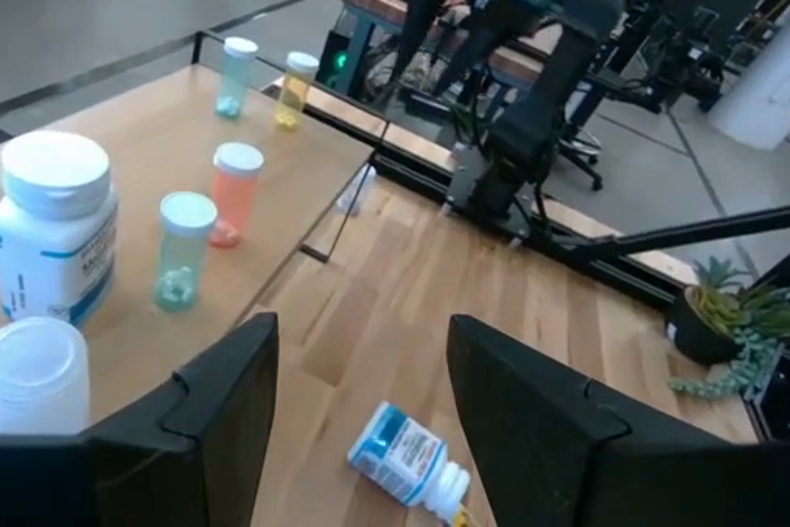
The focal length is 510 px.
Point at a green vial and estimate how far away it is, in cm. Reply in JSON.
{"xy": [185, 247], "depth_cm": 23.8}
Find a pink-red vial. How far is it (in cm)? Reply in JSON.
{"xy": [234, 193], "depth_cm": 28.9}
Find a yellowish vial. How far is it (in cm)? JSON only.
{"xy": [300, 86], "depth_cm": 42.9}
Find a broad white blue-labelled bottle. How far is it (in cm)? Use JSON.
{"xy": [56, 224], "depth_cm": 20.0}
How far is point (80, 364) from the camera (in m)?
0.166
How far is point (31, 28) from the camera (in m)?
2.486
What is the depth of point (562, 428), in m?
0.065
